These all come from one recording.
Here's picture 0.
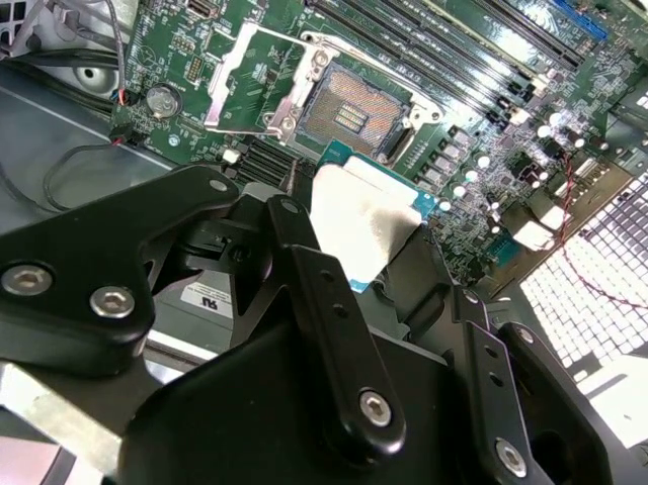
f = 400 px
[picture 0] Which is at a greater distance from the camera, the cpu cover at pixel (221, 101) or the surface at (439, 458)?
The cpu cover at pixel (221, 101) sits farther back.

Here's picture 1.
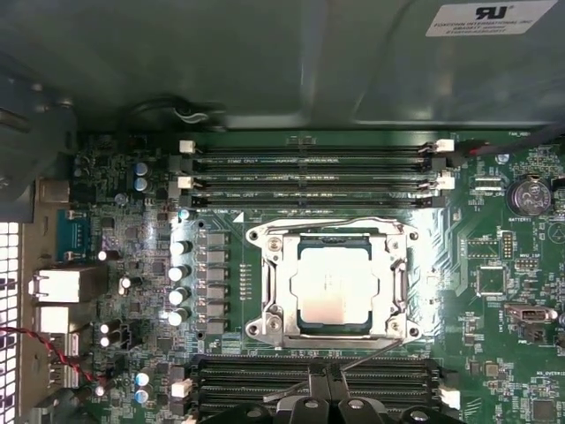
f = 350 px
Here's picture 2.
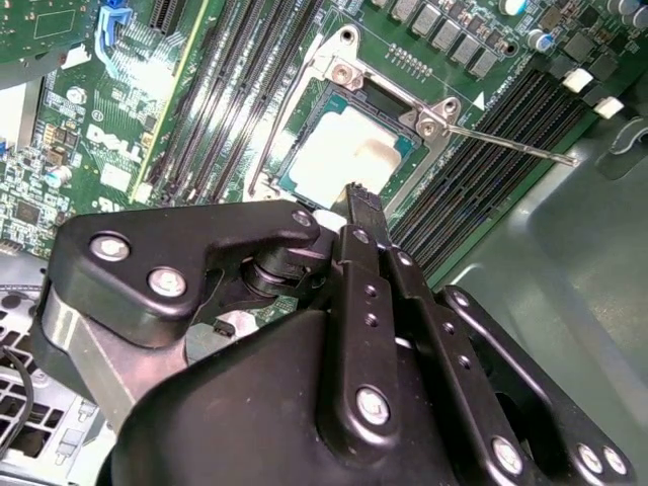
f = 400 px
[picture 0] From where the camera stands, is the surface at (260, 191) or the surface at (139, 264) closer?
It's the surface at (139, 264).

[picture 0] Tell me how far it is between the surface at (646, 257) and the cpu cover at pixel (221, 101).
About 24.8 cm, straight-line.

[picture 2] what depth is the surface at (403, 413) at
Maybe 7.5 cm.

